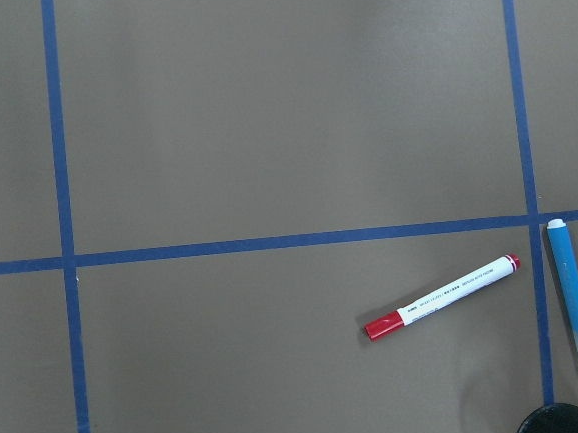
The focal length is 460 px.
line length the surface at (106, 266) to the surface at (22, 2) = 0.234 m
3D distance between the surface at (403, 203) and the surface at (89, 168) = 0.269 m
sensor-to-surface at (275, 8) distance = 0.401 m
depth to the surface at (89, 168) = 0.392 m
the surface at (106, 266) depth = 0.391 m
